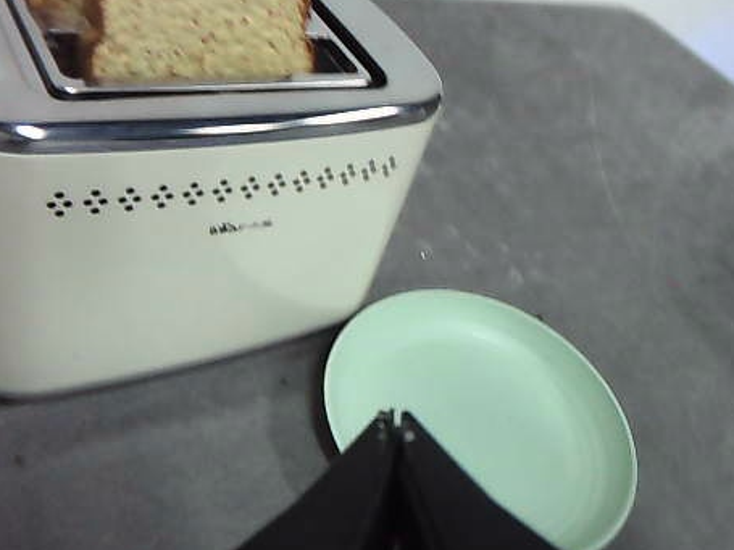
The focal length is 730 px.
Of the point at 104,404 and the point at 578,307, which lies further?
the point at 578,307

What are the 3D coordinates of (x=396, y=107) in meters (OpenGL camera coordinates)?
(0.014, 0.082, -0.361)

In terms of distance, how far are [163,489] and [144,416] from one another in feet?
0.152

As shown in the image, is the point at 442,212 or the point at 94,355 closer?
the point at 94,355

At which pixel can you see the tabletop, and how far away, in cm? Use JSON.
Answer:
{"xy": [673, 189], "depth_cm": 77.3}

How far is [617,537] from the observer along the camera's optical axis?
44.0 cm

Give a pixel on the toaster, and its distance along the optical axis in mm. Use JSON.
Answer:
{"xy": [155, 247], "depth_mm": 340}

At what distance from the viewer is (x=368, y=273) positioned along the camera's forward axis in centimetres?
46.3

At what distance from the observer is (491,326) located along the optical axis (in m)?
0.518

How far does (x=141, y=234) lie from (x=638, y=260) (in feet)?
1.558

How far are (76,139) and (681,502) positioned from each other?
418mm

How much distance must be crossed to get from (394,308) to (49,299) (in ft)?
0.757

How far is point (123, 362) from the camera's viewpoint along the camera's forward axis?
1.290 feet

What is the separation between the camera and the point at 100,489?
0.377m

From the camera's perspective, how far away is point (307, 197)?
366 millimetres

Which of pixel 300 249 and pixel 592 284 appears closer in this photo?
pixel 300 249

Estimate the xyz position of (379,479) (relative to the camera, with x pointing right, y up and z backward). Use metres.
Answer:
(0.002, -0.029, -0.104)

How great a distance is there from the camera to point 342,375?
1.488 ft

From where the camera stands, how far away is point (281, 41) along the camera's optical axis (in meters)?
0.350
